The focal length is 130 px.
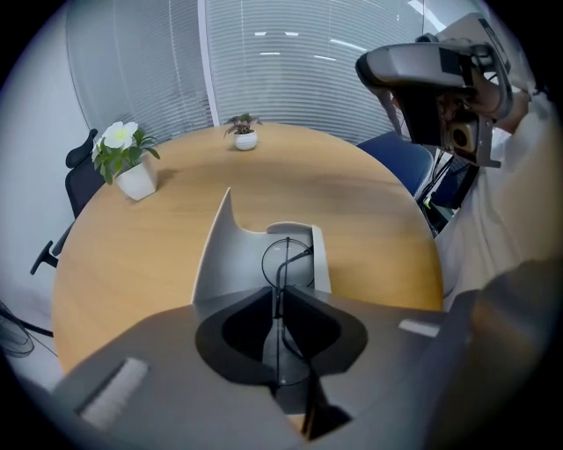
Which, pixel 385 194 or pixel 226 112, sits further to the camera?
pixel 226 112

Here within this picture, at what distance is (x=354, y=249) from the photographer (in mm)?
143

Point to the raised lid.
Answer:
(218, 255)

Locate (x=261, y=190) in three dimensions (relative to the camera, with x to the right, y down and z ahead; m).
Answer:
(-0.026, -0.052, 0.208)

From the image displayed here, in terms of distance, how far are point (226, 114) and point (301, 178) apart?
2.166 ft

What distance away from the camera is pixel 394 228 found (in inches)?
6.39

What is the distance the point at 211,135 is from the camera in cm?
43.5

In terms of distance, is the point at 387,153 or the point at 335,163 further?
the point at 387,153

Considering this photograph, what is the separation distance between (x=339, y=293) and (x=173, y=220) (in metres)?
0.231

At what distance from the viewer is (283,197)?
7.79 inches

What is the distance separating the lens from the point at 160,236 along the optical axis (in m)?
0.147

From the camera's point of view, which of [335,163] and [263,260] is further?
[335,163]

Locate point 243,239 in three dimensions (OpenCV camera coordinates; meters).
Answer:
(-0.039, 0.020, 0.148)

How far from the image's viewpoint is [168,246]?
139 mm

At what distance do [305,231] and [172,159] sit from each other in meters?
0.422

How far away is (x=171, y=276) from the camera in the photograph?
4.60 inches

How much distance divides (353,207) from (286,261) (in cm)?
13.6

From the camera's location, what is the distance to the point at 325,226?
16.5 cm
